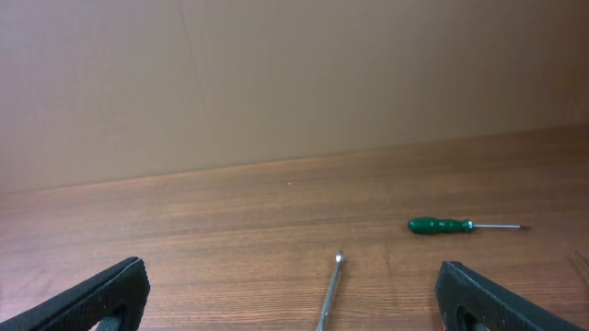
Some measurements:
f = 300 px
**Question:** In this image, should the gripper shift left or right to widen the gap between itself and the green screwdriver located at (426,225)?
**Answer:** left

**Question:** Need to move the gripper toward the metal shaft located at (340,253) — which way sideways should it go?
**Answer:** right

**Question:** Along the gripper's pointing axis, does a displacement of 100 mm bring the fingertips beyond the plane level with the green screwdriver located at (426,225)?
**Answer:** no

